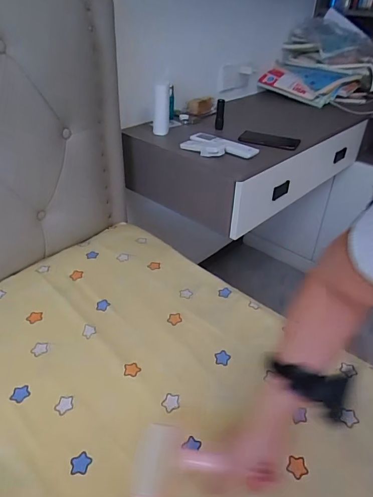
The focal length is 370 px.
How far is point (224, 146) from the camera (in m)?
0.973
